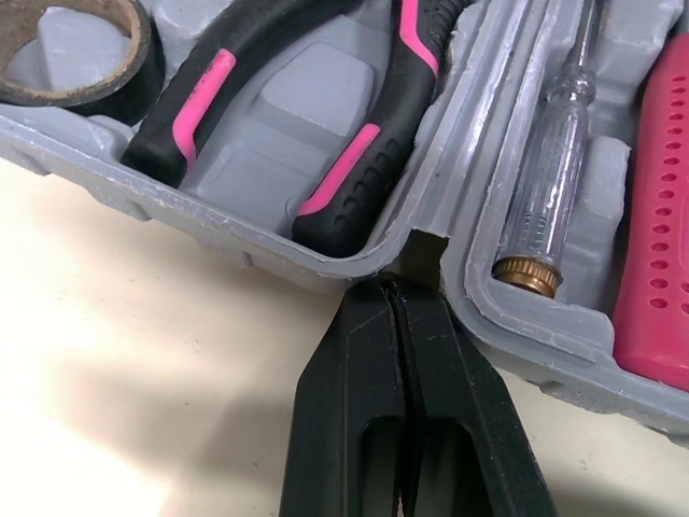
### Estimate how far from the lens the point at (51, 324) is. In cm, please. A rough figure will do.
9 centimeters

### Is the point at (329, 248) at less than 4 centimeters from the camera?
No

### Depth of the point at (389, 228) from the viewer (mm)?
83 millimeters

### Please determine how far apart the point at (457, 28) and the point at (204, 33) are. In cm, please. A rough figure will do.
7 centimeters

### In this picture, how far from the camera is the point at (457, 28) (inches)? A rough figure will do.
4 inches

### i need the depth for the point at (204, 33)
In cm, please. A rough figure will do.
10 centimeters

